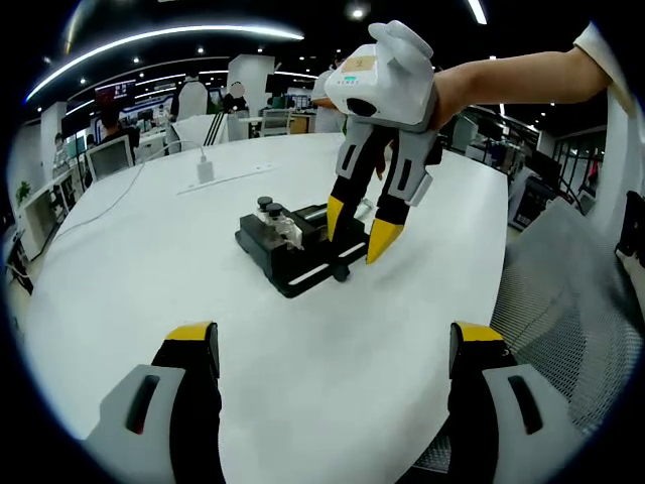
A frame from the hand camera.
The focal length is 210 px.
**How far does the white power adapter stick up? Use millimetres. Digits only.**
53

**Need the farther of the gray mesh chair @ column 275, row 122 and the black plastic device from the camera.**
gray mesh chair

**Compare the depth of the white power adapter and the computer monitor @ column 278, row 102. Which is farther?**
computer monitor

